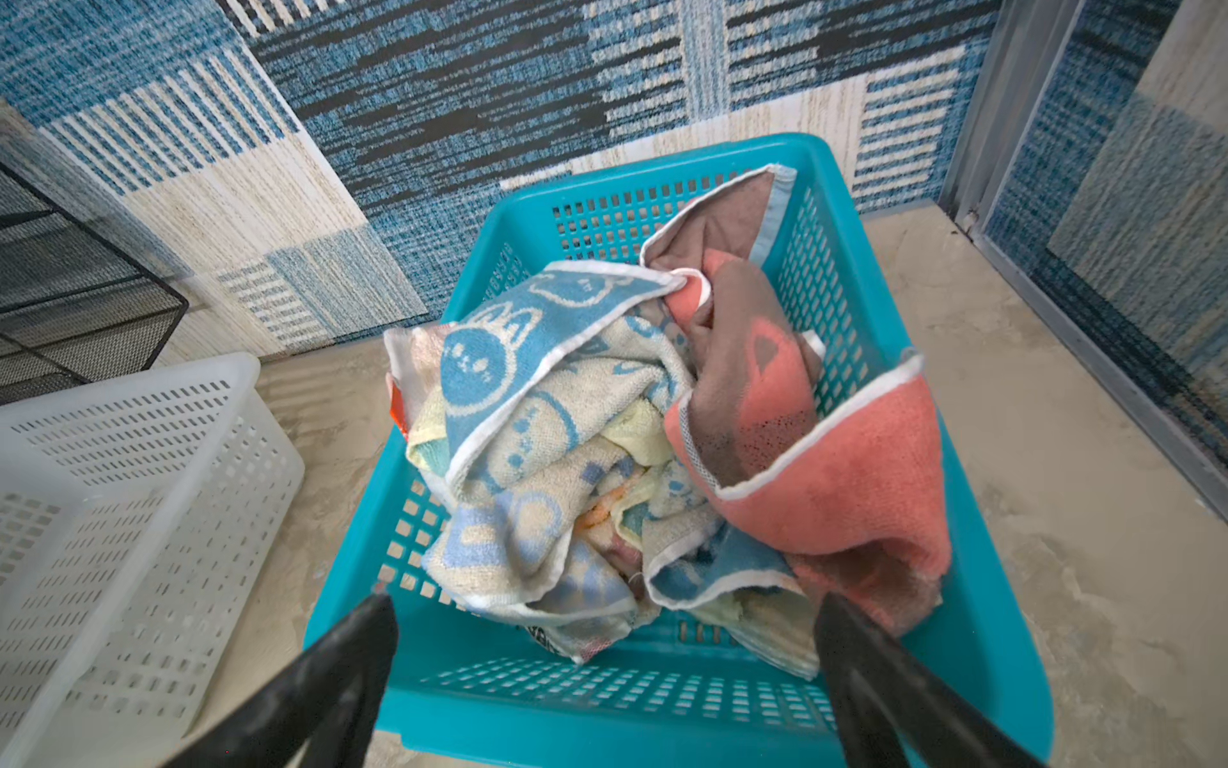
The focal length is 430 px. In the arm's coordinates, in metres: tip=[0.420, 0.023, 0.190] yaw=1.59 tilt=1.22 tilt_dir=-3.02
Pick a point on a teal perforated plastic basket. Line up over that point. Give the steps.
Teal perforated plastic basket: at (663, 724)
Going straight down, the gripper lands at: (669, 696)
Gap right in the picture ≈ 0.001 m
Gap up in the picture ≈ -0.010 m
Picture right, in the arm's axes = (cos(yaw), sin(yaw)) = (cos(1.59), sin(1.59)) = (-0.019, 1.000)
Picture up, in the arm's axes = (-sin(yaw), cos(yaw)) = (-1.000, -0.019)
Move = gap right × picture right + gap up × picture up = 0.001 × (-0.019, 1.000) + (-0.010) × (-1.000, -0.019) = (0.010, 0.001) m
New position = tip + move = (0.420, 0.023) + (0.010, 0.001) = (0.430, 0.024) m
Length of the move = √(0.010² + 0.001²) = 0.010 m
Already lined up (within 0.02 m)? 0.010 < 0.02, so yes
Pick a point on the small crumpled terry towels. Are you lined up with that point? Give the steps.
Small crumpled terry towels: at (599, 433)
Going straight down, the gripper lands at: (669, 696)
Gap right in the picture ≈ -0.024 m
Gap up in the picture ≈ 0.106 m
Picture right, in the arm's axes = (cos(yaw), sin(yaw)) = (cos(1.59), sin(1.59)) = (-0.019, 1.000)
Picture up, in the arm's axes = (-sin(yaw), cos(yaw)) = (-1.000, -0.019)
Move = gap right × picture right + gap up × picture up = -0.024 × (-0.019, 1.000) + 0.106 × (-1.000, -0.019) = (-0.106, -0.026) m
New position = tip + move = (0.420, 0.023) + (-0.106, -0.026) = (0.314, -0.003) m
Length of the move = √((-0.106)² + (-0.026)²) = 0.109 m
Lined up (within 0.02 m)? 0.109 ≥ 0.02, so no
